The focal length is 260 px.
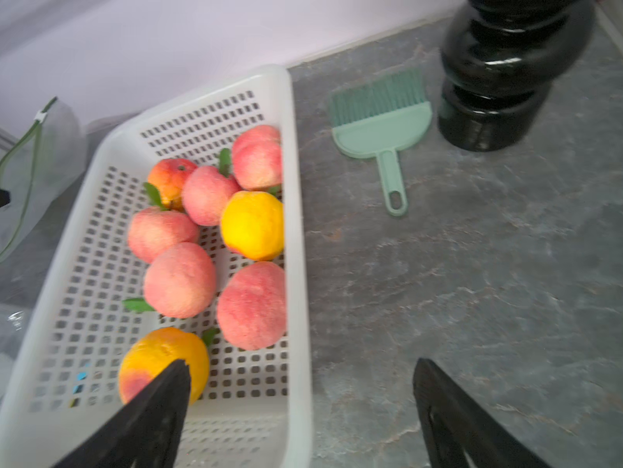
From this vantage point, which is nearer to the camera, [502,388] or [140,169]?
[502,388]

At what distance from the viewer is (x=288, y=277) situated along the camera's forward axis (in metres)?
0.177

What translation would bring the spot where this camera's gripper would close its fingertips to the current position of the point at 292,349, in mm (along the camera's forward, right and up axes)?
(64, -8, -16)

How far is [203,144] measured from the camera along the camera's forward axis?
13.60 inches

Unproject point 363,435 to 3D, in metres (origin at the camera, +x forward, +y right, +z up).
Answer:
(0.218, 0.042, -0.152)

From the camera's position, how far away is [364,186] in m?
0.310

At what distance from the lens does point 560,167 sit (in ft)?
0.849

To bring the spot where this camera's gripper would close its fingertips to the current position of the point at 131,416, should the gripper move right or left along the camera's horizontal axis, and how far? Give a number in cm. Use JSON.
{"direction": "left", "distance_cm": 4.2}

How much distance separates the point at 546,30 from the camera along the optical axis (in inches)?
7.55

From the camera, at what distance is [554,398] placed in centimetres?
19.8

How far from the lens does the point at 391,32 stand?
0.409 meters

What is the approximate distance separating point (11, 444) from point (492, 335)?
0.387m

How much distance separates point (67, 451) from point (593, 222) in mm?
484

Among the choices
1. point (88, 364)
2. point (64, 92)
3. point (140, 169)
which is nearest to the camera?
point (88, 364)

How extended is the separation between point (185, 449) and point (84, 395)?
0.390ft

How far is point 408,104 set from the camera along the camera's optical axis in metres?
0.330

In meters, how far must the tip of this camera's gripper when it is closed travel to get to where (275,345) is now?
0.176

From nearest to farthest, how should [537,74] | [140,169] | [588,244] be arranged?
[537,74] → [588,244] → [140,169]

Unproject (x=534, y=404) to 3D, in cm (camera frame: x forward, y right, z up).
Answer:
(20.0, 16.0, -11.4)

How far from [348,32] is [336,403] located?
1.557 ft

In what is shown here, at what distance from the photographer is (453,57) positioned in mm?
226

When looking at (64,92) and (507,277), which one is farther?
(64,92)

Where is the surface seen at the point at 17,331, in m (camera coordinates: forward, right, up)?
(0.393, -0.465, -0.143)

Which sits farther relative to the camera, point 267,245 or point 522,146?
point 522,146

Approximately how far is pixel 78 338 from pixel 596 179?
0.513 m

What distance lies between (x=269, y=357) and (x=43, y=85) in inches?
27.54

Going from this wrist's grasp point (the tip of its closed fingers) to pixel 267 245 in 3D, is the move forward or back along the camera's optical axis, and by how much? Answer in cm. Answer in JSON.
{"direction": "forward", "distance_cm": 16.0}
